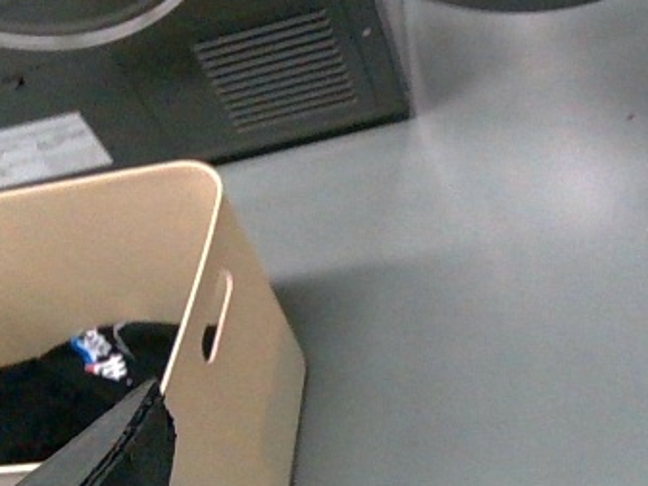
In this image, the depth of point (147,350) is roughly 74 cm.
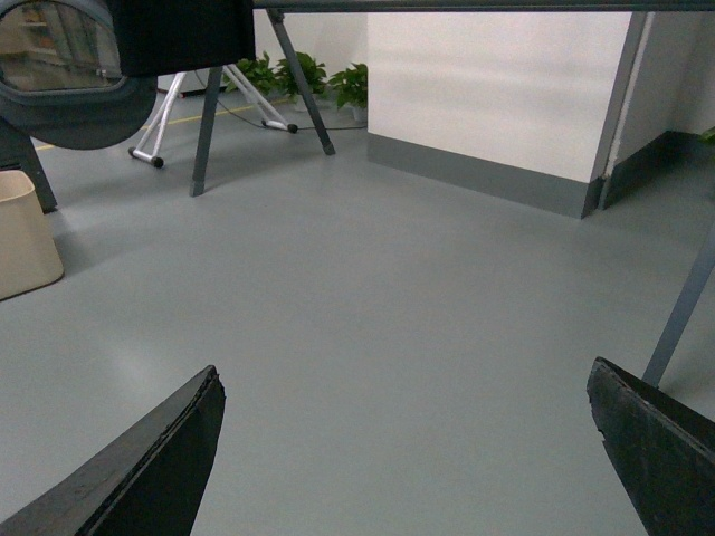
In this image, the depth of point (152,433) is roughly 8 cm.
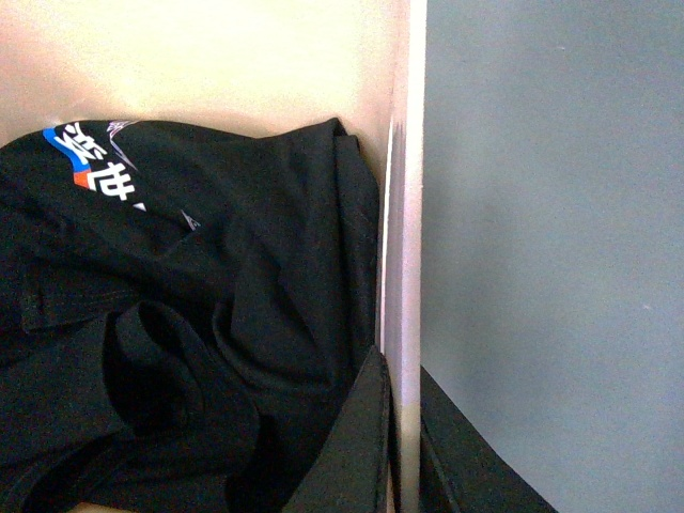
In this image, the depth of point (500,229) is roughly 31 cm.
